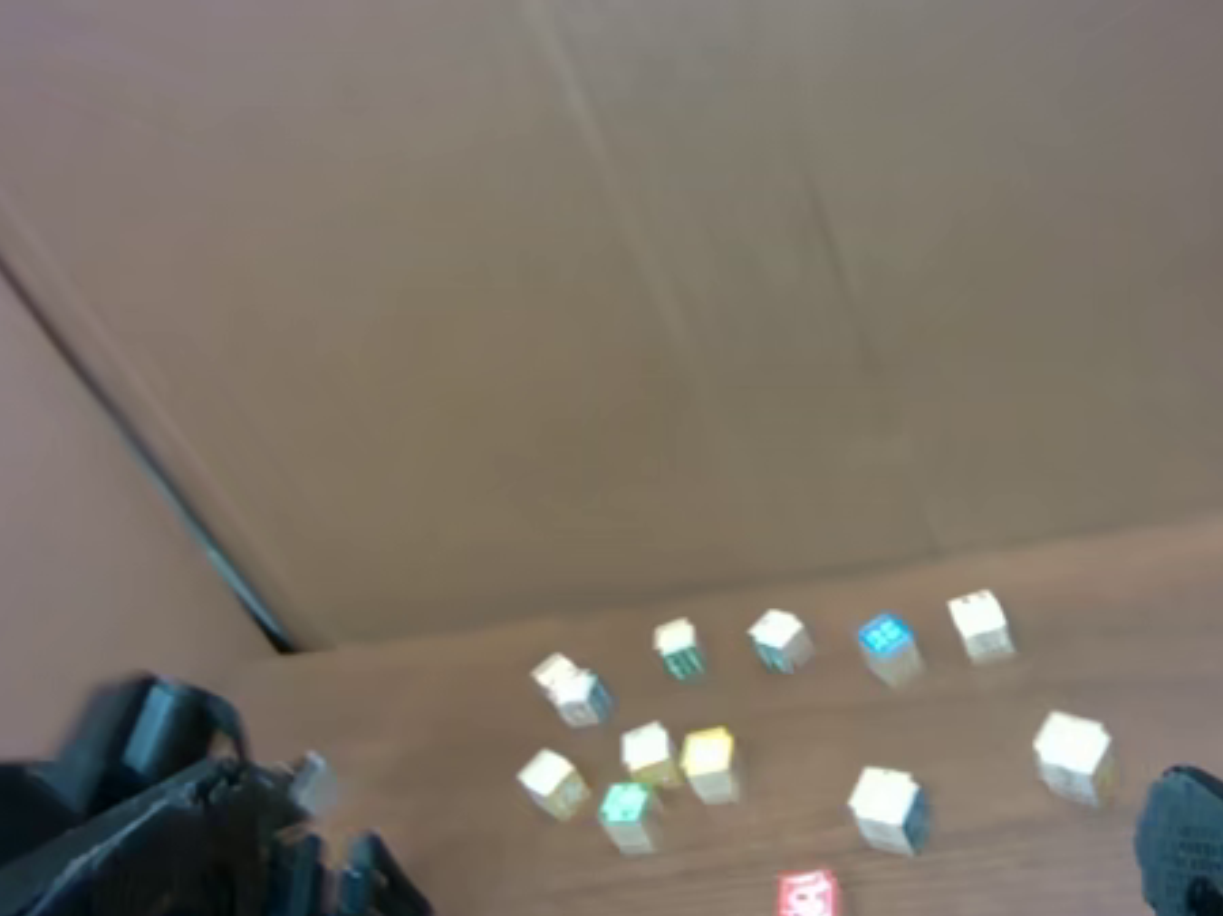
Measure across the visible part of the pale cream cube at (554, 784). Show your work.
Physical span ≈ 4.8 cm
Opposite edges: (532, 762), (578, 808)
Apparent span = sqrt((578 - 532)^2 + (808 - 762)^2) = 65 px
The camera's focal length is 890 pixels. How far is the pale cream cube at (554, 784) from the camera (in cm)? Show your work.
Distance from the camera = focal length * physical span / apparent span = 890 * 4.8 / 65 = 65.7 cm
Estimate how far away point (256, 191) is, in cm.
75.2
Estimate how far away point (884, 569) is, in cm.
75.0
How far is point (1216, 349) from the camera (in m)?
0.583
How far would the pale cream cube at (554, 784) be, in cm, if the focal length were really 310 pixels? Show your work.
Distance from the camera = focal length * physical span / apparent span = 310 * 4.8 / 65 = 22.9 cm
